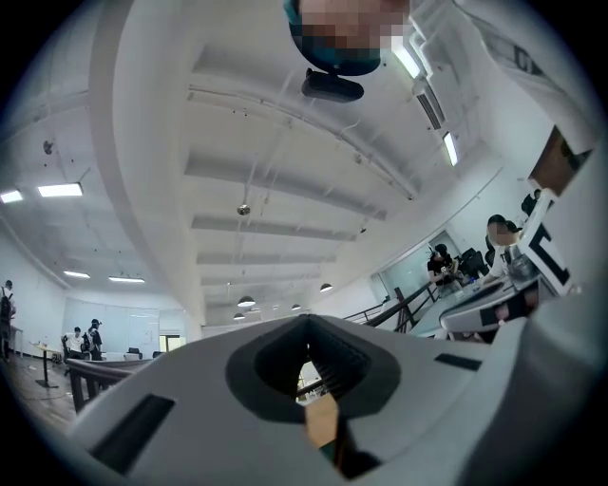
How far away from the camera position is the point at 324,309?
24.240 feet

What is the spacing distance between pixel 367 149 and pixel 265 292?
7035 millimetres

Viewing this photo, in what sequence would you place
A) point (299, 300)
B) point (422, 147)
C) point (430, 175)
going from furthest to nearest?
point (299, 300) > point (430, 175) > point (422, 147)

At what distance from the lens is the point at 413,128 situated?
1.976 metres

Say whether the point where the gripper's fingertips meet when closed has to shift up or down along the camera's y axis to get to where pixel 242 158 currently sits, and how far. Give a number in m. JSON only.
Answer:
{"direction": "up", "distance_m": 1.492}

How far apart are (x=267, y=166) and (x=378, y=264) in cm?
482.5

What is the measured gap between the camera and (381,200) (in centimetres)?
398.3

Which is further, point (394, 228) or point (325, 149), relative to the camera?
point (394, 228)

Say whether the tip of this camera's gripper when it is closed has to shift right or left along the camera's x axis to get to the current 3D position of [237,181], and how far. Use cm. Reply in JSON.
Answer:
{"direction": "left", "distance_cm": 117.6}

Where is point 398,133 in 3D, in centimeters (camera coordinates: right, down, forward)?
(181.6, -215.8, 207.1)

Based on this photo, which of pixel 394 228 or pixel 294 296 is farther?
pixel 294 296

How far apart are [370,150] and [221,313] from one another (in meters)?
8.605

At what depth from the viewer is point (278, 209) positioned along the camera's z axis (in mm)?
3381

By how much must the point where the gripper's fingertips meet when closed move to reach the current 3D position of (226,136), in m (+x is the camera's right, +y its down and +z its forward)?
(-1.187, -1.686, 1.587)

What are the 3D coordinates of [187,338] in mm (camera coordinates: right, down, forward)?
(-4020, 3242, 3554)

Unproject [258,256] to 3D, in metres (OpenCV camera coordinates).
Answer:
(-1.604, 0.441, 4.849)

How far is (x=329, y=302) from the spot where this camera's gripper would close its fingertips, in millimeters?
7768

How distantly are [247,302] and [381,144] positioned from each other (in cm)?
505.5

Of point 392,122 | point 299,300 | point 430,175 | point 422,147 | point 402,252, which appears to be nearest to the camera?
point 392,122

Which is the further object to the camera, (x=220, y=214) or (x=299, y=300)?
(x=299, y=300)

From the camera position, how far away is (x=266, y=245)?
4.421 m

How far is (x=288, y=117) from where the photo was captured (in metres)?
1.641

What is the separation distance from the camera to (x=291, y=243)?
467.6 cm

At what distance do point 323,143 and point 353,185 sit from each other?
4.573ft

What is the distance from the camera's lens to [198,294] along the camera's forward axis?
447.7 centimetres

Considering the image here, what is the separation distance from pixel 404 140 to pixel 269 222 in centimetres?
366.4

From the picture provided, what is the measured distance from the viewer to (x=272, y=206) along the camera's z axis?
322.8 cm
